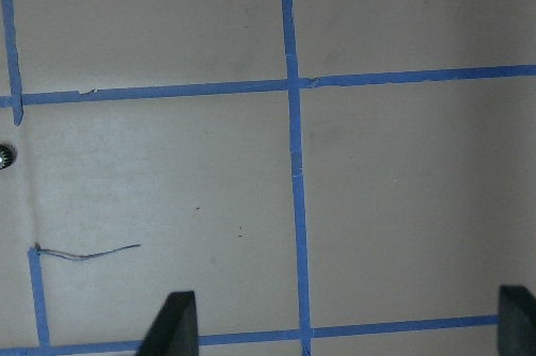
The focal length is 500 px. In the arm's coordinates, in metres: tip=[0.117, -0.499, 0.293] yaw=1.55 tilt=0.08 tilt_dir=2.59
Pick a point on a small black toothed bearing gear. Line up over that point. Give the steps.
Small black toothed bearing gear: pixel (0, 156)
Going straight down, the gripper lands at: (309, 169)
Offset right in the picture ≈ -0.274 m
Offset up in the picture ≈ 0.021 m
Picture right, in the arm's axes = (cos(yaw), sin(yaw)) = (cos(1.55), sin(1.55)) = (0.021, 1.000)
Picture up, in the arm's axes = (-sin(yaw), cos(yaw)) = (-1.000, 0.021)
Move = offset right × picture right + offset up × picture up = -0.274 × (0.021, 1.000) + 0.021 × (-1.000, 0.021) = (-0.027, -0.274) m
Goal = tip + move = (0.117, -0.499) + (-0.027, -0.274) = (0.090, -0.773) m
Length of the move = √((-0.027)² + (-0.274)²) = 0.275 m
Lined up already (within 0.02 m)? 0.275 ≥ 0.02, so no
